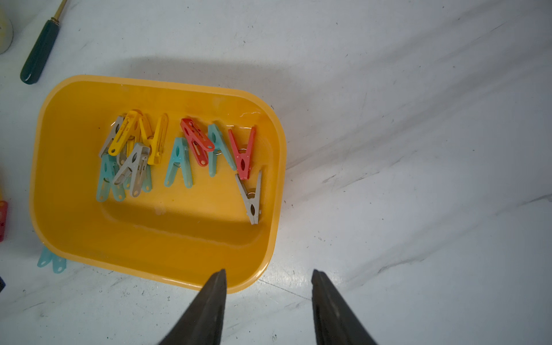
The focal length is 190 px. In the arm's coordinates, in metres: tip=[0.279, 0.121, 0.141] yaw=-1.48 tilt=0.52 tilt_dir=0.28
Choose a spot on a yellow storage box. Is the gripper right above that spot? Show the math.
Yellow storage box: at (149, 83)
Spot straight below the gripper: (283, 225)
Offset right in the image ≈ -0.119 m
Offset up in the image ≈ 0.129 m
Image right, in the arm's axes = (cos(yaw), sin(yaw)) = (cos(-1.48), sin(-1.48)) = (0.091, -0.996)
Image up, in the arm's axes = (-sin(yaw), cos(yaw)) = (0.996, 0.091)
Move = offset right * image right + offset up * image up = -0.119 * (0.091, -0.996) + 0.129 * (0.996, 0.091) = (0.118, 0.130) m
Goal = tip + move = (0.279, 0.121) + (0.118, 0.130) = (0.397, 0.251) m
Length of the move = sqrt(0.118^2 + 0.130^2) = 0.176 m
Lined up (within 0.02 m)? 0.176 >= 0.02, so no
